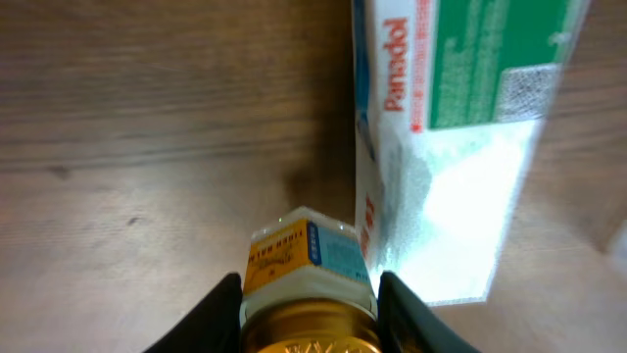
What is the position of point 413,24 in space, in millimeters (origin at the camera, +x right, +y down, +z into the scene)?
(22, -34, 70)

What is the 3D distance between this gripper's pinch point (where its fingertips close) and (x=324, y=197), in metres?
0.044

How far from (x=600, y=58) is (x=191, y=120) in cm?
14.0

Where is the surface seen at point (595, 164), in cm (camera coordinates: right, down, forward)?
(11.6, -0.5, 13.0)

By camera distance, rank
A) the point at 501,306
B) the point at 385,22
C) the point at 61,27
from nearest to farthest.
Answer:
the point at 385,22
the point at 61,27
the point at 501,306

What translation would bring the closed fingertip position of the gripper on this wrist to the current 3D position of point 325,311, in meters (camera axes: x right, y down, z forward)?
(0.004, -0.003, -0.022)

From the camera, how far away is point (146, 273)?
148 millimetres

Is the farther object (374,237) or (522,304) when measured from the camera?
(522,304)

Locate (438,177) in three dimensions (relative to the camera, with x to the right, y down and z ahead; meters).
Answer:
(0.036, 0.000, 0.093)

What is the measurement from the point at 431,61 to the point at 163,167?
98mm

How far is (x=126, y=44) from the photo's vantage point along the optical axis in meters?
0.096

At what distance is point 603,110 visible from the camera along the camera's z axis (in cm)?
11.7

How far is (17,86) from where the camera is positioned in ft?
0.329

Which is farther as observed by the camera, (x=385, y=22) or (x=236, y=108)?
(x=236, y=108)

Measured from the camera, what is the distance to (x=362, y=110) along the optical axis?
91 millimetres

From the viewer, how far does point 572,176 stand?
0.433ft

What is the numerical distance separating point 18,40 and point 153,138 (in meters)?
0.045

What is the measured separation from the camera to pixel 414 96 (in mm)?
78

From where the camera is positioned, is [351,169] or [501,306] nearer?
[351,169]

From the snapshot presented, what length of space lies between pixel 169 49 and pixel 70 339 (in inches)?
6.85

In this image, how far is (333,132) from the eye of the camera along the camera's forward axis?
11.5cm

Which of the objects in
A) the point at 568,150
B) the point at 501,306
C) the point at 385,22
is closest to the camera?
the point at 385,22

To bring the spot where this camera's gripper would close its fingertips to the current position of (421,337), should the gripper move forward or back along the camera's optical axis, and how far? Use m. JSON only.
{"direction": "back", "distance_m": 0.035}

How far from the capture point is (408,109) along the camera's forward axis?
8.0 cm

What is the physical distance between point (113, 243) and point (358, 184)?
0.109 m

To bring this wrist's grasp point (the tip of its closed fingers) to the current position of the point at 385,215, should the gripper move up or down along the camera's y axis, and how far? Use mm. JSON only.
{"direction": "up", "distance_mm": 22}
